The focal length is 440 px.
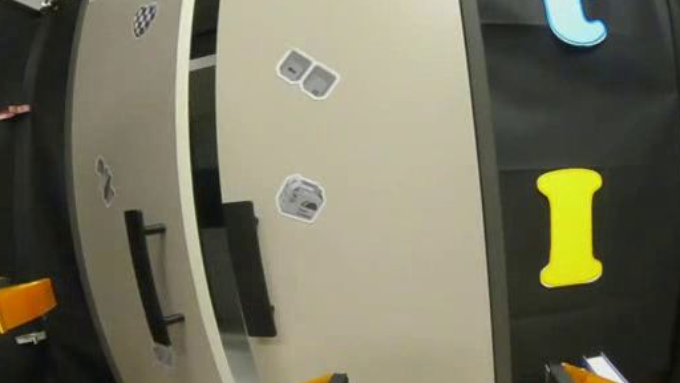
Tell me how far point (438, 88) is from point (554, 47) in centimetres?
75.0

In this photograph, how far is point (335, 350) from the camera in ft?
1.335

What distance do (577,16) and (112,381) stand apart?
1751mm

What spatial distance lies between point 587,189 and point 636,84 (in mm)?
362

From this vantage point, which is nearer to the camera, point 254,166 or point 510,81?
point 254,166

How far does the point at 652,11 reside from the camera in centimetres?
87.9

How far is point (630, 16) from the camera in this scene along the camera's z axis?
885mm

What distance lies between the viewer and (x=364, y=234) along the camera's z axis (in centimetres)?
39.3

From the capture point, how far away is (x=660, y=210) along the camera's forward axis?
2.847 feet

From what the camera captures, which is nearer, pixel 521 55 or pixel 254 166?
pixel 254 166

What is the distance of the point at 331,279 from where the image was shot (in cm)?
40.1

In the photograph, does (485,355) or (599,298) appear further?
(599,298)

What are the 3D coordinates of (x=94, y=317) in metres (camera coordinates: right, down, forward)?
(-0.340, 0.185, 0.486)

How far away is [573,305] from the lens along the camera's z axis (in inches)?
35.60

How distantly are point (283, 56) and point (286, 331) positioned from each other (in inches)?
12.18

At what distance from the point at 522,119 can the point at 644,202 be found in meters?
0.411

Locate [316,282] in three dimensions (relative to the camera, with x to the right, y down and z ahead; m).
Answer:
(-0.025, 0.099, 0.404)

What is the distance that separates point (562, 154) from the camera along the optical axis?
0.907 meters

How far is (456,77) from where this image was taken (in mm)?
372

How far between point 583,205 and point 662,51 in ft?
1.888

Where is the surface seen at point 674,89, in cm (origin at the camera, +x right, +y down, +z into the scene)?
(89.3, -32.3, 86.9)
